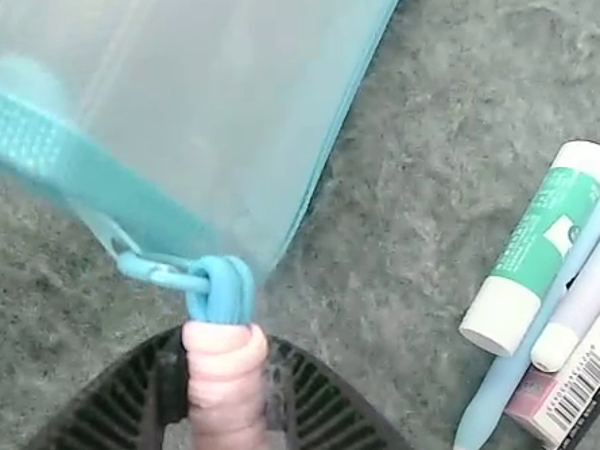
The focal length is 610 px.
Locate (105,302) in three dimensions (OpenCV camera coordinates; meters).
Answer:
(-0.066, 0.026, 0.203)

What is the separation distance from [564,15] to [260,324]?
17.2 cm

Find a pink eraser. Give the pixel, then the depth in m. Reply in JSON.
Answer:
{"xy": [579, 369], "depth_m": 0.214}

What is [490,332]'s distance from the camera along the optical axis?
0.208 meters

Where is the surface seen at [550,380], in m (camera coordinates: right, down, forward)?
(0.086, 0.054, 0.212)

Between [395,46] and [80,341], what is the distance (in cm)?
15.8

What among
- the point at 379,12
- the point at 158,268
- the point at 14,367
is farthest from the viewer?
the point at 379,12

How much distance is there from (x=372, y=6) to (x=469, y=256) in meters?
0.097

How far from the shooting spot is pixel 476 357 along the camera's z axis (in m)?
0.224

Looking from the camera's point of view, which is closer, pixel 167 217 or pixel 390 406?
pixel 167 217

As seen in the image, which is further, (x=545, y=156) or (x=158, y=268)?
(x=545, y=156)

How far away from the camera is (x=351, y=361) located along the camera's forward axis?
0.216m

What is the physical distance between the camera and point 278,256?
0.209 m

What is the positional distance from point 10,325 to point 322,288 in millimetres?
107

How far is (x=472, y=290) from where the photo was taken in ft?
0.744

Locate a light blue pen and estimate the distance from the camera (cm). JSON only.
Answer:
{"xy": [503, 381], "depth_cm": 21.6}

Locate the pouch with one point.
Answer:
(188, 78)

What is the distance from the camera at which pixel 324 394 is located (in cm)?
11.2

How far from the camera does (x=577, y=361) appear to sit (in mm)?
214

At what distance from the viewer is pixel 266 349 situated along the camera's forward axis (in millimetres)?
132

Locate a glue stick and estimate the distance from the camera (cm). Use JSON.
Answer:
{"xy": [531, 247], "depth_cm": 21.5}
